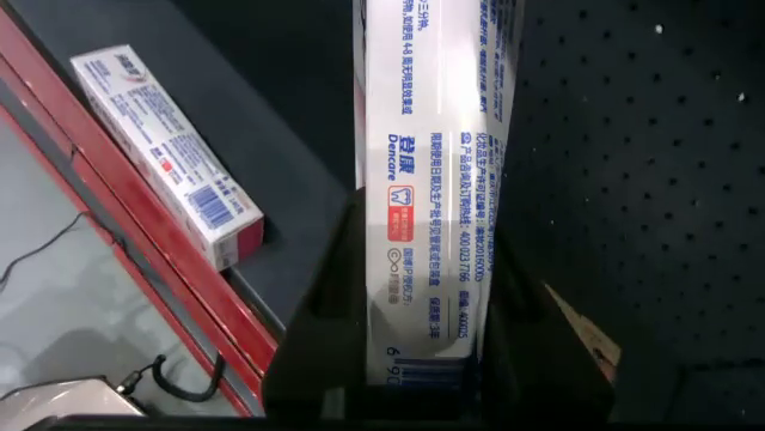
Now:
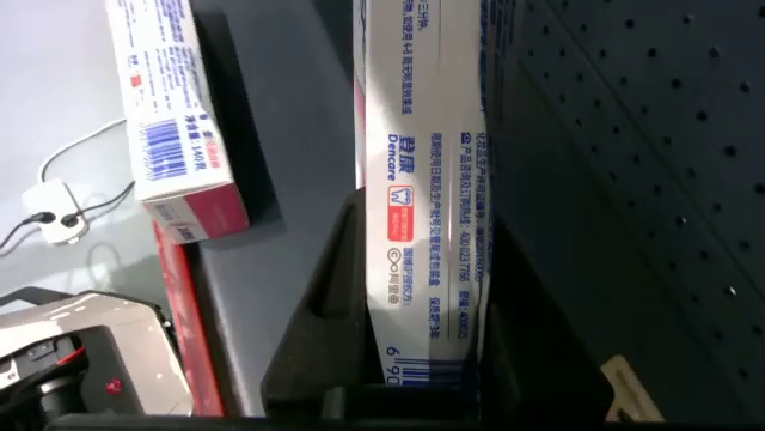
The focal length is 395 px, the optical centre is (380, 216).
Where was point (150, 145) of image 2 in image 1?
[200, 206]
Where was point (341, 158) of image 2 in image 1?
[304, 181]
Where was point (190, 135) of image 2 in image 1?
[224, 193]
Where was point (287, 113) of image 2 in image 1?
[253, 158]
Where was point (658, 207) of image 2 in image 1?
[504, 159]
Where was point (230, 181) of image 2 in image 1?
[261, 215]
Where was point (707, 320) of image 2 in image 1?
[546, 217]
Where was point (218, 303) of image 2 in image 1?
[262, 301]
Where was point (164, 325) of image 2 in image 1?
[118, 389]
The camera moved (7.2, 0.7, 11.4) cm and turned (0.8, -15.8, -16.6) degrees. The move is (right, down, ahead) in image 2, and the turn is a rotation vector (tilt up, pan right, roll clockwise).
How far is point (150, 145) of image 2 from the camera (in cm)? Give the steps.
In image 1: (200, 206)
Lens distortion: small
With the camera's turn undone = (200, 206) rotated by (-0.8, 15.8, 16.6) degrees = (327, 180)
Shift in x = 327 - 150 = 177 px
Pixels from centre = 327 - 380 = -53 px
Depth = (focal length * move right - pixels from centre * move ahead) / shift = (395 * 7.2 - (-53) * 11.4) / 177 = (2844 - (-604.2)) / 177 = 3448.2 / 177 = 19.5 cm
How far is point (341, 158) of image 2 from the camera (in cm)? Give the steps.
In image 1: (304, 181)
Lens distortion: small
With the camera's turn undone = (304, 181) rotated by (-0.8, 15.8, 16.6) degrees = (425, 183)
Shift in x = 425 - 341 = 84 px
Pixels from centre = 425 - 380 = 45 px
Depth = (focal length * move right - pixels from centre * move ahead) / shift = (395 * 7.2 - 45 * 11.4) / 84 = (2844 - 513) / 84 = 2331 / 84 = 27.8 cm
